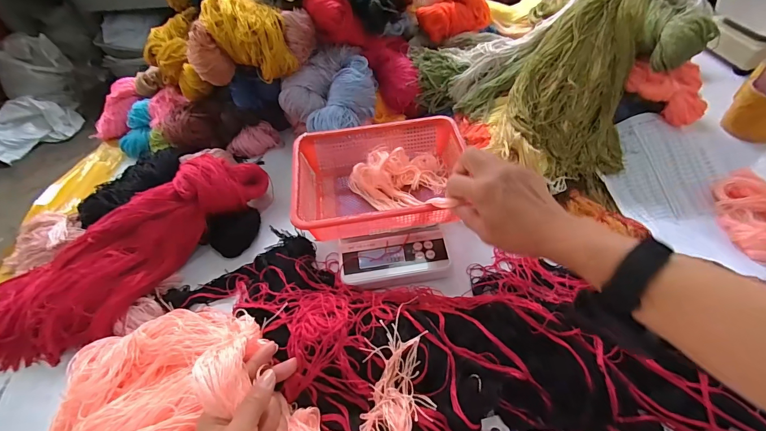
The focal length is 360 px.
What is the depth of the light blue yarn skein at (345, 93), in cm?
61.4
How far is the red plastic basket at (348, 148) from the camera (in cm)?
53.2
